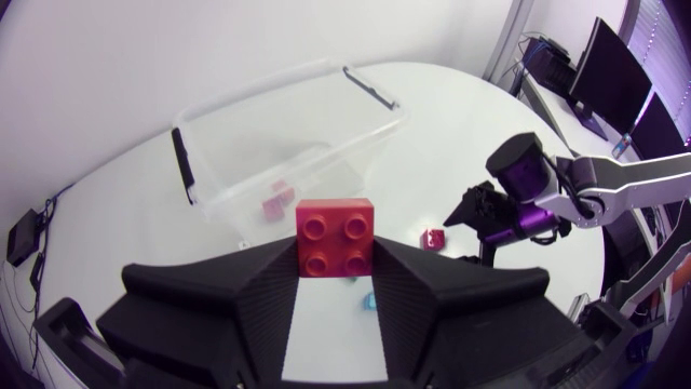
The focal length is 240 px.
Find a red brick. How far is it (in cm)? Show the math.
Location: (336, 235)
Endpoints: (297, 238), (373, 238)
Apparent size = 373 - 297 = 76 px
Physical size: about 3.1 cm
Distance = focal length * physical size / apparent size = 240 * 3.1 / 76 = 9.8 cm
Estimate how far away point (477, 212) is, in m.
0.31
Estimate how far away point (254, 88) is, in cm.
33.2
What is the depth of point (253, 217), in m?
0.27
